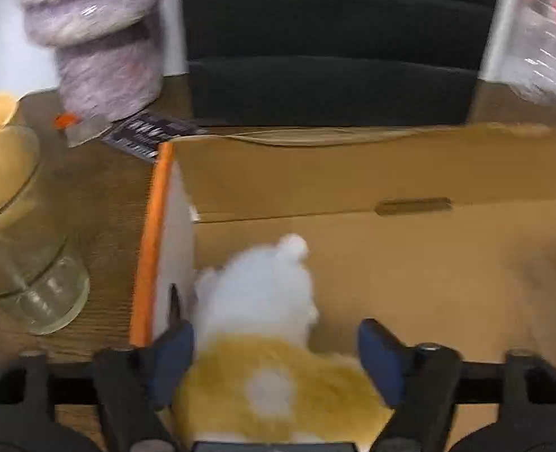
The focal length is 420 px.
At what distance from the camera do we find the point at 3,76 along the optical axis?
44.4 cm

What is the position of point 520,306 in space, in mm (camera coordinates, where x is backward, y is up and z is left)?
(-237, -52, -157)

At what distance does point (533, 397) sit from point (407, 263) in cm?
18.5

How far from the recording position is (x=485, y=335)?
22.6 centimetres

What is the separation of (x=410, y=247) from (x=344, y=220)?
4.9 cm

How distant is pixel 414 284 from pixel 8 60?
1.725 ft

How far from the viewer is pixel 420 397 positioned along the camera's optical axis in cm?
7.6

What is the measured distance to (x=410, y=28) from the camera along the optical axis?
0.966 ft

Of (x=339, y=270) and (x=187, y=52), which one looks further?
(x=187, y=52)

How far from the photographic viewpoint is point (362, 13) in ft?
0.946

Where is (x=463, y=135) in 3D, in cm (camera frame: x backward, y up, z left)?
(-24.3, 5.7, -11.7)

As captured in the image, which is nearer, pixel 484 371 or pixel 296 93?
pixel 484 371

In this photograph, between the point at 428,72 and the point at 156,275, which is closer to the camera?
the point at 156,275

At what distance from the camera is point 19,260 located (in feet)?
0.598

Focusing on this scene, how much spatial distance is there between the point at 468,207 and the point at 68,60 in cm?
35.9

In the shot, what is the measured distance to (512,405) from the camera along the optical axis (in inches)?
2.74

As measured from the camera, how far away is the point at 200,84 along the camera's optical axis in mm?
336

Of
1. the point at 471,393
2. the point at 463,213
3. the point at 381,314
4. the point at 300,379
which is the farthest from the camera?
the point at 463,213

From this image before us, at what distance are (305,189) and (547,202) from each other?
0.669ft

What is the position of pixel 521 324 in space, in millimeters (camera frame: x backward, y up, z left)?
(-228, -62, -154)

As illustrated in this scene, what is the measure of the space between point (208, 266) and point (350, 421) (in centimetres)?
14.4

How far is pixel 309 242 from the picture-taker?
0.274 m

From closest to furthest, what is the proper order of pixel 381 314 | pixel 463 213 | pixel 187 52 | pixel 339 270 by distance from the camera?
pixel 381 314
pixel 339 270
pixel 463 213
pixel 187 52
